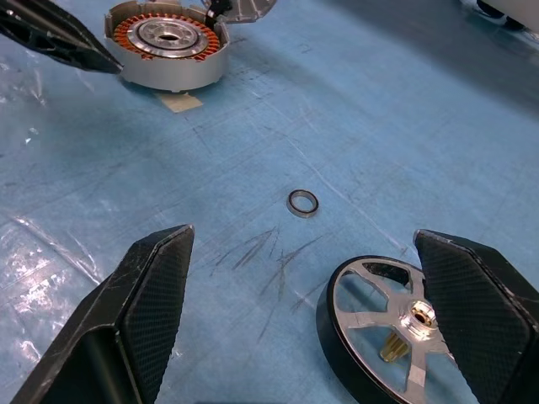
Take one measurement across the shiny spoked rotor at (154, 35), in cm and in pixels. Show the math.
Physical size: about 7.9 cm
Edge pixels: (114, 34), (217, 38)
Size in the image = sqrt((217 - 114)^2 + (38 - 34)^2) = 103 px
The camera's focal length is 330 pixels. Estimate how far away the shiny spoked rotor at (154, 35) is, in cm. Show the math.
Depth = focal length * physical size / size in the image = 330 * 7.9 / 103 = 25.3 cm
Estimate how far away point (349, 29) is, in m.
0.397
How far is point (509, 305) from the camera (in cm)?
6.3
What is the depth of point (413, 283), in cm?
16.8
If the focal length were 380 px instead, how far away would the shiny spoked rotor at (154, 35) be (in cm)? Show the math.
Depth = focal length * physical size / size in the image = 380 * 7.9 / 103 = 29.1 cm
